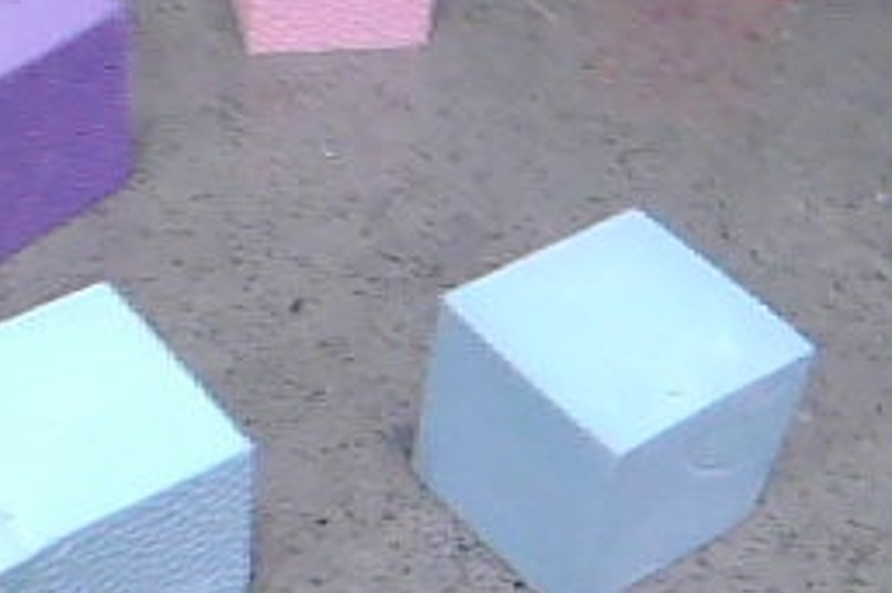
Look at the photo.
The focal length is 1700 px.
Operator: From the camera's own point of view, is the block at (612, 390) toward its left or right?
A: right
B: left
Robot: A: right
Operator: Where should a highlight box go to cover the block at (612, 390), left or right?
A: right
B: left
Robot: A: right
